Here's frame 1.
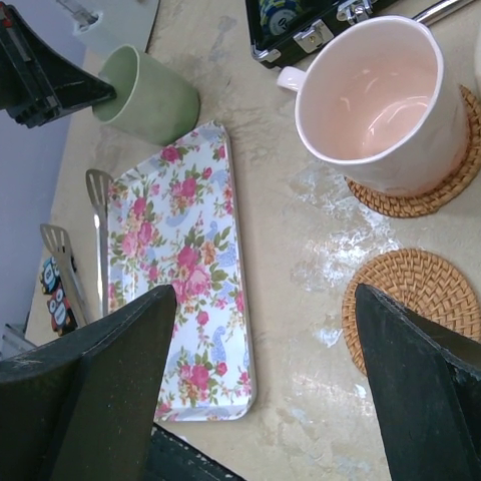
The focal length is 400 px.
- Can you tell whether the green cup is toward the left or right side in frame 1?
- left
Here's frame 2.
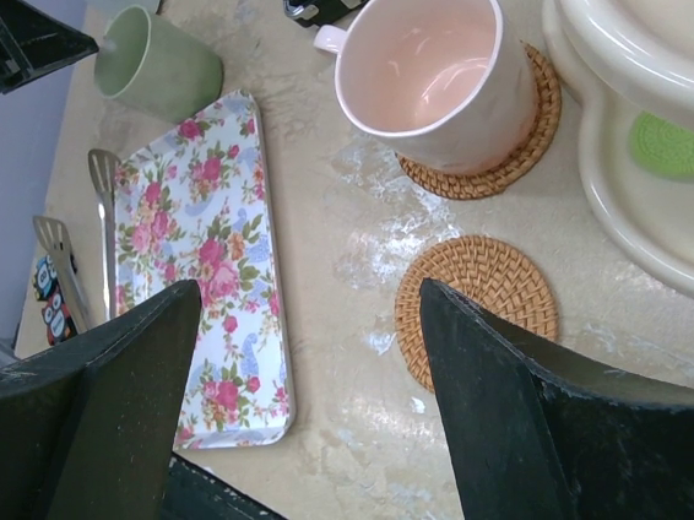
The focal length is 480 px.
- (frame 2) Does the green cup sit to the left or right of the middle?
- left
